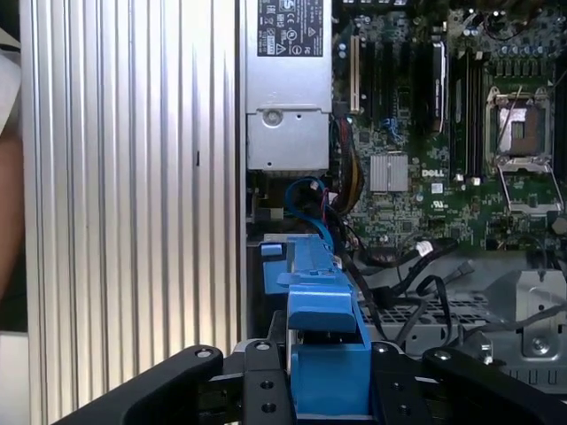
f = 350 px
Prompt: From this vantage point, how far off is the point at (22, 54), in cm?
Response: 44 cm

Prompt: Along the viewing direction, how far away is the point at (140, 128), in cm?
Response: 44 cm

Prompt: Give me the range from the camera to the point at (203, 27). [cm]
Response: 43 cm

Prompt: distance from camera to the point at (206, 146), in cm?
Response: 44 cm

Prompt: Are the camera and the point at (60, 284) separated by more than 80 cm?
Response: No

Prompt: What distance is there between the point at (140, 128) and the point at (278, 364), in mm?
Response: 410 mm

